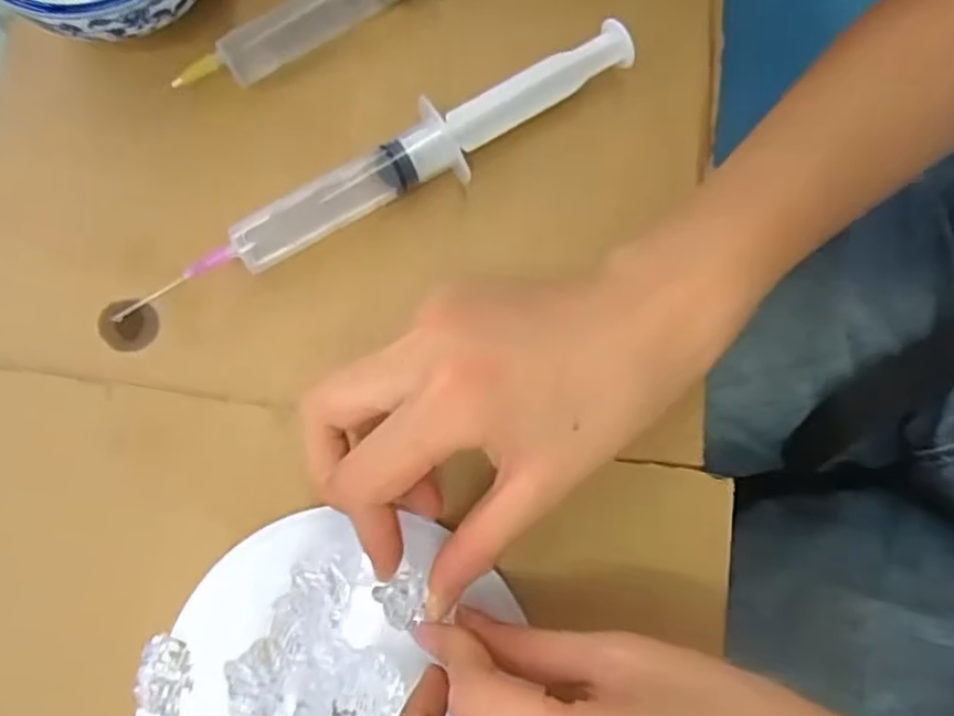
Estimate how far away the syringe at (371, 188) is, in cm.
29.3
